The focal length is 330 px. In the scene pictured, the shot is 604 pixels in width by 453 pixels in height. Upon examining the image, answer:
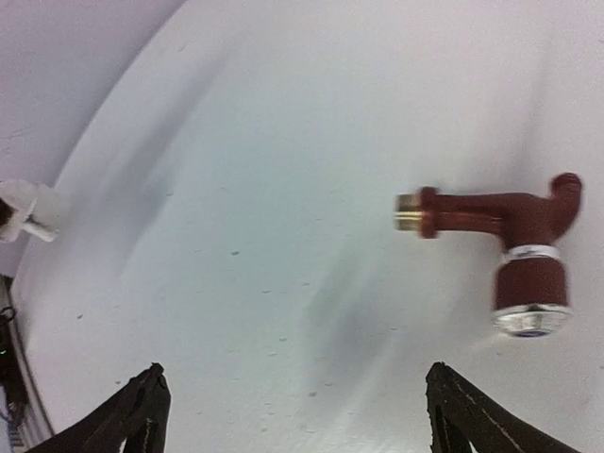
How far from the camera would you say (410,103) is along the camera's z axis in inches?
8.13

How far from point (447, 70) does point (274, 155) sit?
147 mm

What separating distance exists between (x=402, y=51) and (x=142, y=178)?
0.918ft

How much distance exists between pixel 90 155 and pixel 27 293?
0.246m

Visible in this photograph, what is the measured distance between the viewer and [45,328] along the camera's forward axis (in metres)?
0.328

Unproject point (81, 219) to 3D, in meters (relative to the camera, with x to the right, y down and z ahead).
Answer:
(-0.277, -0.010, 0.360)

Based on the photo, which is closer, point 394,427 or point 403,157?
point 394,427

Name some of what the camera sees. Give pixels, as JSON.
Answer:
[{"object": "water faucets", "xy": [530, 225]}]

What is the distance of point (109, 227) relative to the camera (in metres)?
0.318

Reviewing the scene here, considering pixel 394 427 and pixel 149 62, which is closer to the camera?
pixel 394 427

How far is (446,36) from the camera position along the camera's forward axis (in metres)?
0.213

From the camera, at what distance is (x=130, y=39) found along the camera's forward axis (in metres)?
0.469

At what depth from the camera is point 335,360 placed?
0.559 feet

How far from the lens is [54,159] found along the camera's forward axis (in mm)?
458

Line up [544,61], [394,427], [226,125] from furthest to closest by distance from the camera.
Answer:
[226,125], [544,61], [394,427]

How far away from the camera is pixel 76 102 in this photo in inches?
17.64

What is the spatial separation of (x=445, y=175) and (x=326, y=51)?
16.5cm

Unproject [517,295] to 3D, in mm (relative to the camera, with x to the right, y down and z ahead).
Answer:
(92, 28, 111)
